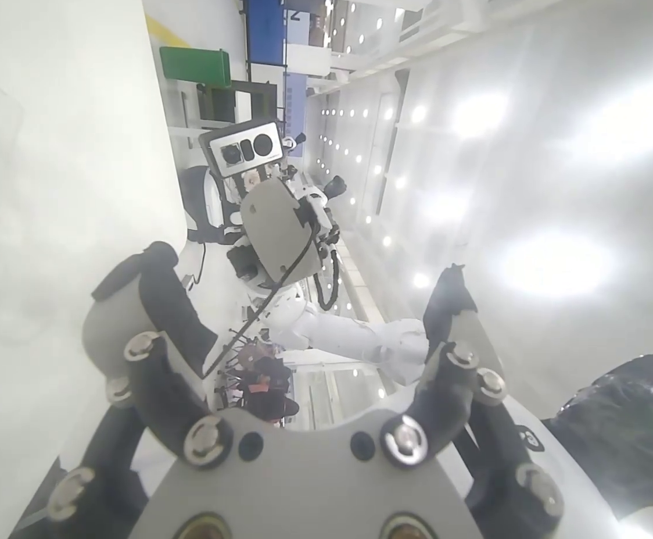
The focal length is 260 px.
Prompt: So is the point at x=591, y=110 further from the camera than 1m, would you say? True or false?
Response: True

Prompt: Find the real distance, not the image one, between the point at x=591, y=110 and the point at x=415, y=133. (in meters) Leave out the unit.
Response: 2.71

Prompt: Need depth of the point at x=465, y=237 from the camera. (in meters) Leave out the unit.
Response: 4.60

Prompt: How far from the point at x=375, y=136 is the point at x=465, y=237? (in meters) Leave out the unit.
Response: 3.59

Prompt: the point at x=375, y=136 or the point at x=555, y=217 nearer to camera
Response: point at x=555, y=217

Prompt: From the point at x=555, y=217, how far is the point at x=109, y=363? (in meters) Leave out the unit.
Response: 4.72

